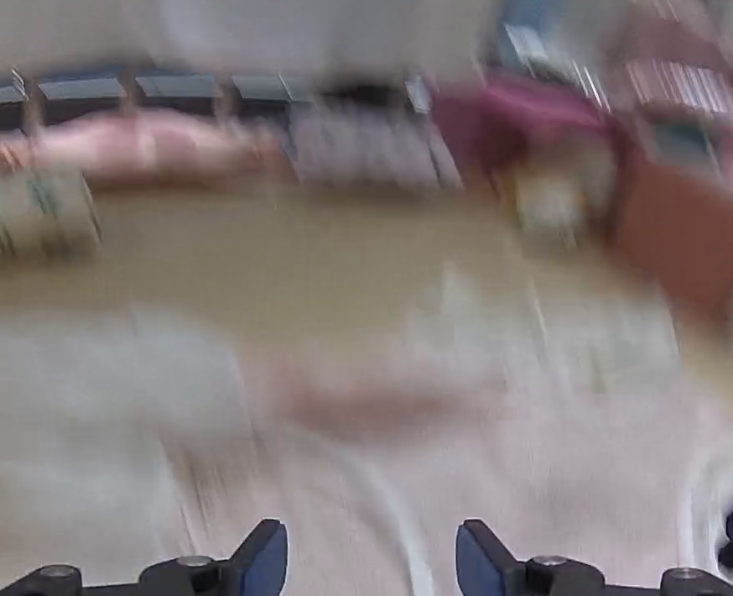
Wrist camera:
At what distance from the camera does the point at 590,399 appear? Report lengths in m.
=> Around 0.401 meters.
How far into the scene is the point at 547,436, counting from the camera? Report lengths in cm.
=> It's about 35.7 centimeters away.
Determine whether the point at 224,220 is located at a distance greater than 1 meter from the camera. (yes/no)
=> no
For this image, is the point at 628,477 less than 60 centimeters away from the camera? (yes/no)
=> yes
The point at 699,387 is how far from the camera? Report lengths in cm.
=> That's 44.8 centimeters.
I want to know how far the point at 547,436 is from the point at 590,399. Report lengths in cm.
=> ~6.3 centimeters
